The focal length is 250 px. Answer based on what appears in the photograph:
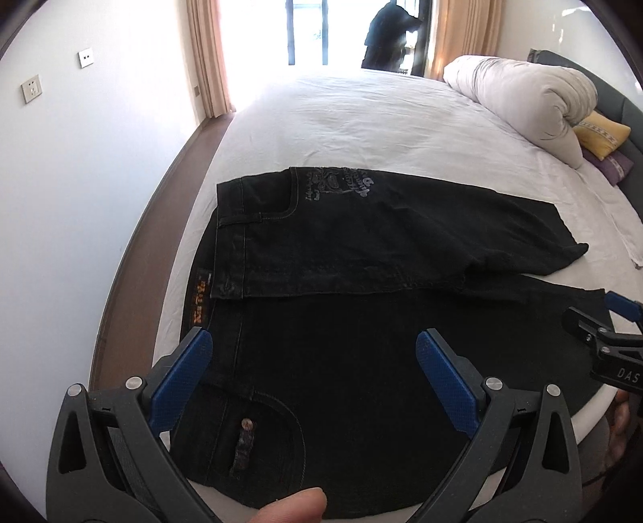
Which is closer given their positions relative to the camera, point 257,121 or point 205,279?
point 205,279

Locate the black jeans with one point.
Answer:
[361,322]

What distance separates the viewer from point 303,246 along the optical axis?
1.002ft

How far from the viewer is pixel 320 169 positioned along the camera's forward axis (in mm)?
382

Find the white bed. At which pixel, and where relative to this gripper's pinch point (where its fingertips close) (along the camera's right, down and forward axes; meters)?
(382,120), offset (0.173, -0.400, 0.422)

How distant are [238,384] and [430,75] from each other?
334.8cm

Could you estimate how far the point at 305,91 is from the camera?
705 mm

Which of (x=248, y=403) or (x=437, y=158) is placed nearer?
(x=248, y=403)

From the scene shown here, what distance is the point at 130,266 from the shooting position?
1.168m

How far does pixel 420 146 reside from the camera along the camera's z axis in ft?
1.563

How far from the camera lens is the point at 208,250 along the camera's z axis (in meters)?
0.308

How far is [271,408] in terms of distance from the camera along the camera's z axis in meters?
0.207

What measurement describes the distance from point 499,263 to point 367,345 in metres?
0.228

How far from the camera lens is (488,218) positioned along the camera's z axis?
35.6 centimetres

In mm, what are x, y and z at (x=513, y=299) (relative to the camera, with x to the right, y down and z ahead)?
(278, 54, 261)

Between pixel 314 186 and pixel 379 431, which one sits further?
pixel 314 186

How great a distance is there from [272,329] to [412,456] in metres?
0.200

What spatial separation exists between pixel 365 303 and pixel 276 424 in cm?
16.0

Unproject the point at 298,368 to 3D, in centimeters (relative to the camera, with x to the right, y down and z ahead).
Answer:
(-1.7, 10.7, 22.9)
